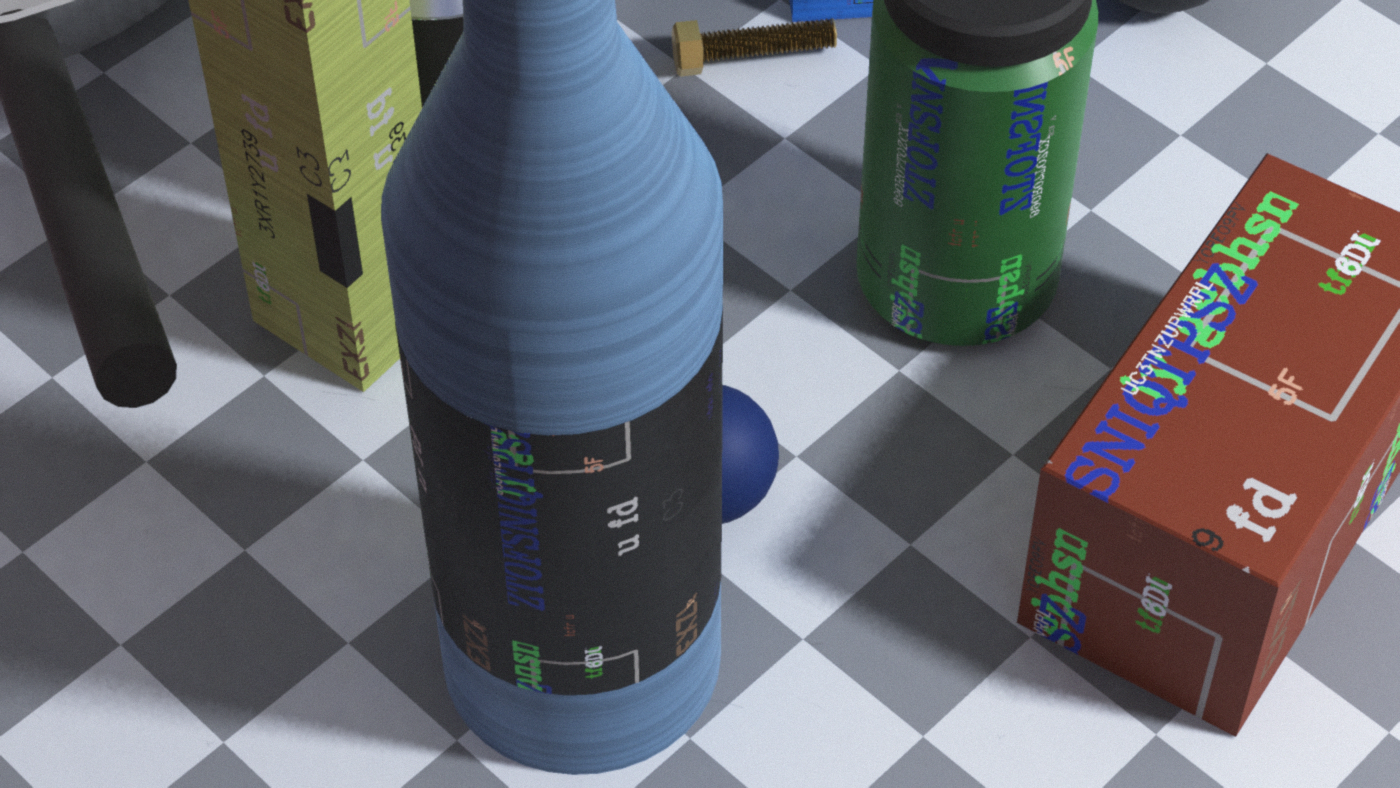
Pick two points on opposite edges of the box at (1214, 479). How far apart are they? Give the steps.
Physical size ≈ 14.9 cm
Edge pixels: (1100, 665), (1384, 205)
Size in the image = √((1384 - 1100)² + (665 - 205)²) = 541 px
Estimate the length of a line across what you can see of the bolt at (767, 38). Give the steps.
Physical size ≈ 5.3 cm
Edge pixels: (673, 49), (836, 31)
Size in the image = √((836 - 673)² + (49 - 31)²) = 164 px
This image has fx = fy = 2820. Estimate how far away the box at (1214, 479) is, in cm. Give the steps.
Depth = focal length · physical size / size in the image = 2820 · 14.9 / 541 = 77.7 cm
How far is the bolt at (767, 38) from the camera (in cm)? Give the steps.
Depth = focal length · physical size / size in the image = 2820 · 5.3 / 164 = 91.1 cm
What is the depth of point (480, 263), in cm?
59.8
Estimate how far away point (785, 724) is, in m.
0.76
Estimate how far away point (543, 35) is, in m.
0.56
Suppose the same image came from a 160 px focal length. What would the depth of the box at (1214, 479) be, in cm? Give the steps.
Depth = focal length · physical size / size in the image = 160 · 14.9 / 541 = 4.4 cm
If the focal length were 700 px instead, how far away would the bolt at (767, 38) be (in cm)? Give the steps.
Depth = focal length · physical size / size in the image = 700 · 5.3 / 164 = 22.6 cm
